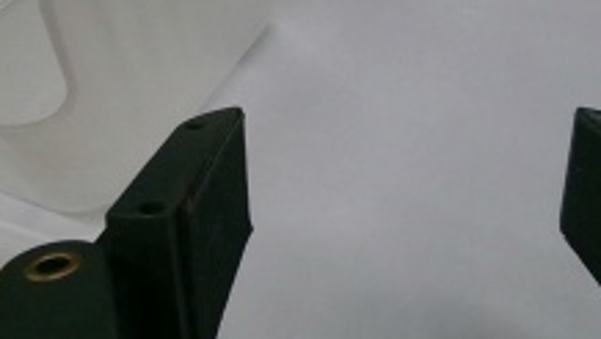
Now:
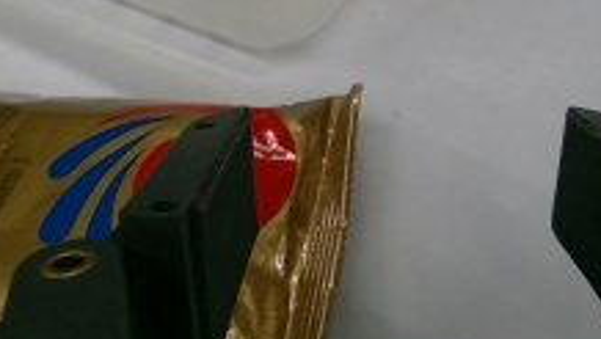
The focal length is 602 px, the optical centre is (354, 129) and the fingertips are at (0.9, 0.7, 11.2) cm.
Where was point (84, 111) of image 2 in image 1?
out of view
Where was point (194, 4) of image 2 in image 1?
[1, 177]
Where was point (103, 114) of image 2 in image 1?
out of view
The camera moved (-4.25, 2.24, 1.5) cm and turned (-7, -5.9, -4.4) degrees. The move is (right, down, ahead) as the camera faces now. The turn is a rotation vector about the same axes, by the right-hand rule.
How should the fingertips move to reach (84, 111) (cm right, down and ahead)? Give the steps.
Match in image 1: out of view, so can't triangulate
Depth ≈ 15.3 cm
Right of the camera = (x − centre x) × depth ÷ focal length = (84 − 354) × 15.3 ÷ 602 = -6.9 cm
Down from the camera = (y − centre y) × depth ÷ focal length = (111 − 129) × 15.3 ÷ 602 = -0.5 cm
Offset = (right, down, depth) − fingertips = (-6.9, -0.5, 15.3) − (0.9, 0.7, 11.2) = (-7.8, -1.2, 4.1) cm
Is that point where the fingertips would close? no
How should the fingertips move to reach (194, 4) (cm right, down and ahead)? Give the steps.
Match in image 1: (1, 177)
Lens distortion: small
With the camera's turn undone = (1, 177) rotated by (7, 5.9, 4.4) degrees = (80, 79)
Disparity in x = 80 − 194 = -114 px
Pixels from centre = 80 − 354 = -274 px
Depth = (focal length × move right − pixels from centre × move ahead) ÷ disparity = (602 × (-4.25) − (-274) × 1.5) ÷ (-114) = (-2558.5 − (-411)) ÷ (-114) = -2147.5 ÷ (-114) = 18.8 cm
Right of the camera = (x − centre x) × depth ÷ focal length = (194 − 354) × 18.8 ÷ 602 = -5.0 cm
Down from the camera = (y − centre y) × depth ÷ focal length = (4 − 129) × 18.8 ÷ 602 = -3.9 cm
Offset = (right, down, depth) − fingertips = (-5.0, -3.9, 18.8) − (0.9, 0.7, 11.2) = (-5.9, -4.6, 7.6) cm
Is that point where the fingertips would close? no
